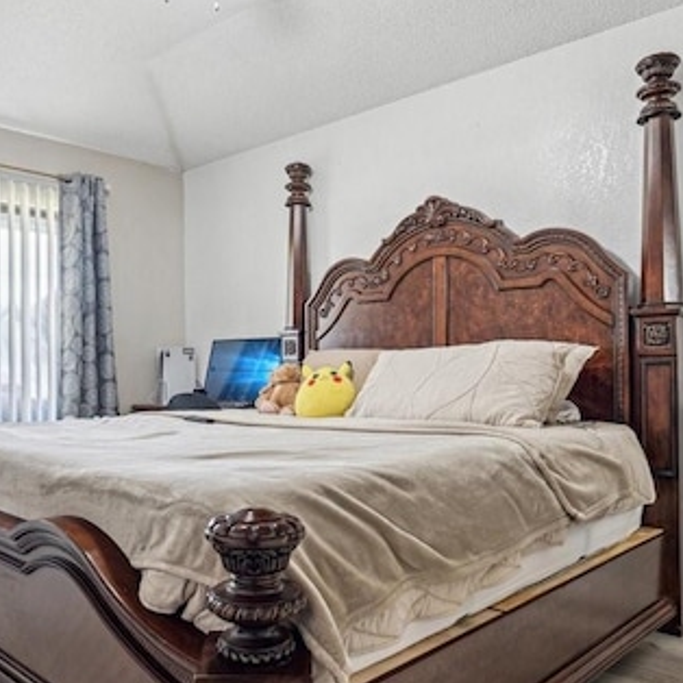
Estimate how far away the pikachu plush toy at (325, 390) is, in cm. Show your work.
Edge pixels: (295, 393), (356, 393)
True size ≈ 27.0 cm
Apparent size = 356 − 295 = 61 px
Focal length ≈ 690 px
Distance from the camera = focal length × true size / apparent size = 690 × 27.0 / 61 = 305.4 cm
